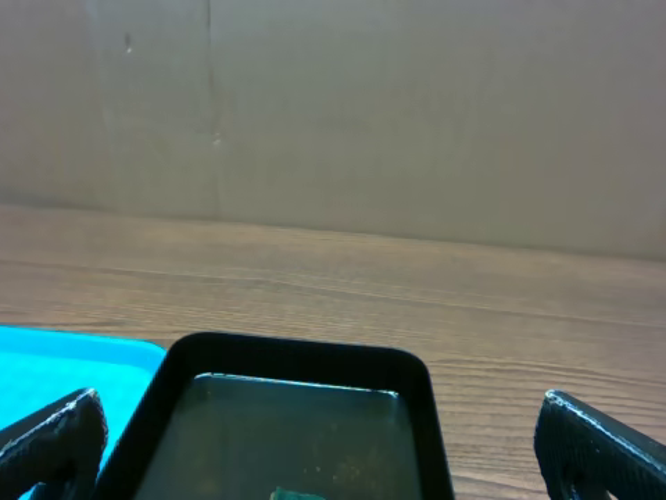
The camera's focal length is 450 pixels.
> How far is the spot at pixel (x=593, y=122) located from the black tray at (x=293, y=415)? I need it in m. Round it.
0.50
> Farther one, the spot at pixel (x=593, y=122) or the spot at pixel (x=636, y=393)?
spot at pixel (x=593, y=122)
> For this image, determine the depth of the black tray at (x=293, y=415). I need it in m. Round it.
0.32
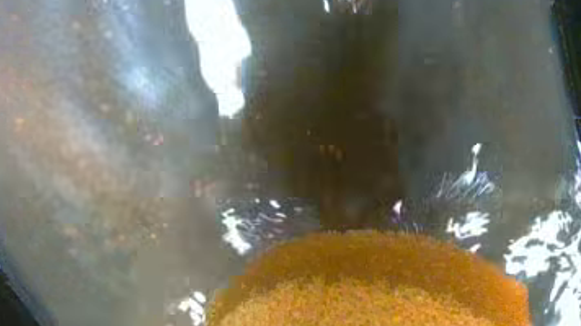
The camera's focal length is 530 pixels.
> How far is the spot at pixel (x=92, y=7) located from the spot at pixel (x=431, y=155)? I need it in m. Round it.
0.10
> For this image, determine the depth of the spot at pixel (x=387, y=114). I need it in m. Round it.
0.15
